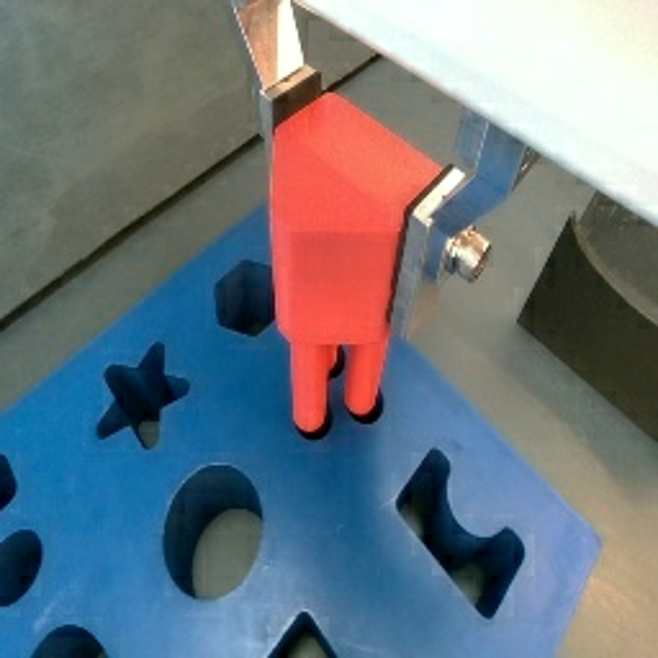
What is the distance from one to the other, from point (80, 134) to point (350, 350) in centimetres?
25.7

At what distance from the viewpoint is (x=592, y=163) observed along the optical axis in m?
0.067

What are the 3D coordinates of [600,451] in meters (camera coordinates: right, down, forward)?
(0.169, 0.054, 0.242)

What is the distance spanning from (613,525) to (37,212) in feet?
1.301

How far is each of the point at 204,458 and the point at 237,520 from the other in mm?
49

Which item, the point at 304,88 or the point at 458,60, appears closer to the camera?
the point at 458,60

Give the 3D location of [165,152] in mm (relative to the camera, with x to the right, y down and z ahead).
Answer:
(-128, -111, 330)

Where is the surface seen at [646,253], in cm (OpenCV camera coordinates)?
(23.6, -4.3, 29.0)

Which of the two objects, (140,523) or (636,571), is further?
(636,571)

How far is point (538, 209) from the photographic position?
0.337 m

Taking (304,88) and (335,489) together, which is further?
(335,489)

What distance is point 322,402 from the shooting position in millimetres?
172

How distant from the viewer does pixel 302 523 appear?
0.572 ft

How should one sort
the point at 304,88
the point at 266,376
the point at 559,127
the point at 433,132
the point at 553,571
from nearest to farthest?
the point at 559,127, the point at 304,88, the point at 553,571, the point at 266,376, the point at 433,132

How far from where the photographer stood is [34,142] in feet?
0.914

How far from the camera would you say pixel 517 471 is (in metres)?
0.185

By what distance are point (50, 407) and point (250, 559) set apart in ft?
0.381

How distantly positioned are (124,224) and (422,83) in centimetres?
31.5

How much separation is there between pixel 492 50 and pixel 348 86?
38.5 cm

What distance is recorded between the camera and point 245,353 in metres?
0.212

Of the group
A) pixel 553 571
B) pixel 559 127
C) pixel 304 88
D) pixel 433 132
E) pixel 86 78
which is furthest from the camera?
pixel 433 132

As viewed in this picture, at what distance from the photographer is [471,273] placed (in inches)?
4.64

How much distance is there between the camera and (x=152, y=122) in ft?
1.055
